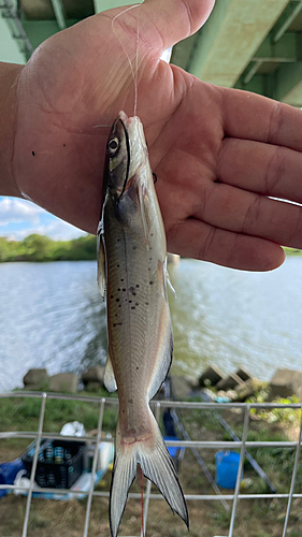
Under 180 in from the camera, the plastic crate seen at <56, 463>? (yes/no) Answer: Yes.
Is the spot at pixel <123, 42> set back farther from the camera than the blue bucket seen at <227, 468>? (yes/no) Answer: No.
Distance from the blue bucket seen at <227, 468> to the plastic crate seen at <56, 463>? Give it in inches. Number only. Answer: 56.5
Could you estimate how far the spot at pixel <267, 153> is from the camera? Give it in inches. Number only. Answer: 61.6
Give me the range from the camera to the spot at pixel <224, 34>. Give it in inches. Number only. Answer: 109.0
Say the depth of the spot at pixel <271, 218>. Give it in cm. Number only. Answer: 156.7
